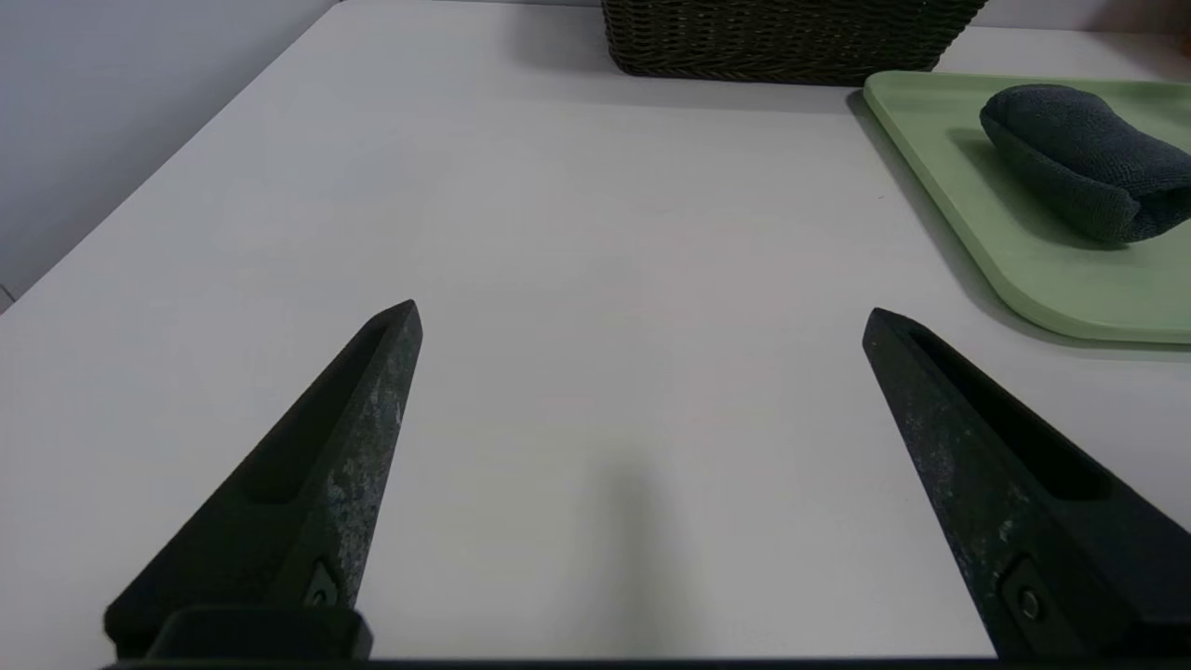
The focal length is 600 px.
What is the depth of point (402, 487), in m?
0.194
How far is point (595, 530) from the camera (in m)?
0.185
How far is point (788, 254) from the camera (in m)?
0.288
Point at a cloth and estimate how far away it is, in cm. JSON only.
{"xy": [1084, 171], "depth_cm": 29.0}
